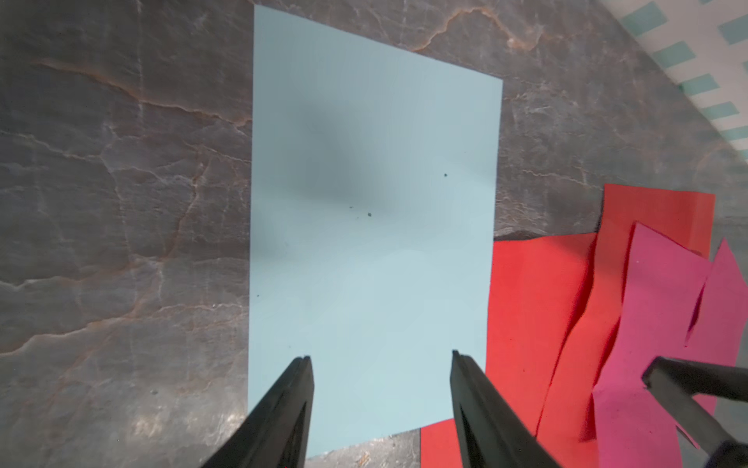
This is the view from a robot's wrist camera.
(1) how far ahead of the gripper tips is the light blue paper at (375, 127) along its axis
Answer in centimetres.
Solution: 8.8 centimetres.
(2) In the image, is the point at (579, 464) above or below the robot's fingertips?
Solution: Below.
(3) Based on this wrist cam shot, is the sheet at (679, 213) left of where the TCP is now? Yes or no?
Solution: No.
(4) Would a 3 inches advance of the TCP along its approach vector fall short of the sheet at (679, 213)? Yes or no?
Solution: Yes.
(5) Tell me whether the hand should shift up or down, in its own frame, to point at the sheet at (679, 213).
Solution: Down.
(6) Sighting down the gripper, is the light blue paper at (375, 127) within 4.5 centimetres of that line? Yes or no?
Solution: No.
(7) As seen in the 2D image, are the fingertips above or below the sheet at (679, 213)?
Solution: Below.
